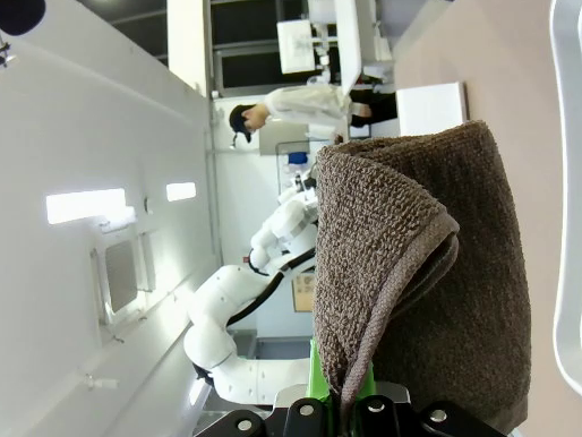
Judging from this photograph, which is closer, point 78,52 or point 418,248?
point 418,248

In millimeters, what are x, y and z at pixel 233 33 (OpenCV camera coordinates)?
(-887, -3037, 6264)

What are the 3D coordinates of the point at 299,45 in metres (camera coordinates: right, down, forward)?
(0.132, -2.164, 4.886)

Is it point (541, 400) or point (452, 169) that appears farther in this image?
point (541, 400)

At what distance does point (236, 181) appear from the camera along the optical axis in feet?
20.20

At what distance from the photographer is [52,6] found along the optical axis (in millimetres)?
2148

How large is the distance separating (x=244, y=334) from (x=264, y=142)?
2910mm

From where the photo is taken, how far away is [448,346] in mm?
138

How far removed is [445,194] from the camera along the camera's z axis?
0.457ft

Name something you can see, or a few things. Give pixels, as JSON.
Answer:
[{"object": "cloth", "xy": [412, 274]}]

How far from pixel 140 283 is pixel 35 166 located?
5.039ft

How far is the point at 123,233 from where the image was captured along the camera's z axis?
10.371ft

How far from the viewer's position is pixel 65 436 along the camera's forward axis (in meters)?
1.99

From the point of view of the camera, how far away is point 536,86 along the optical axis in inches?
14.93

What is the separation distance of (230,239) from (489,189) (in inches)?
238.82

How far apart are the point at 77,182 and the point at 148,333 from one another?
1.57m

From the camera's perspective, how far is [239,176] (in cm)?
616.2

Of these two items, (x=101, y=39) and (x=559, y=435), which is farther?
(x=101, y=39)
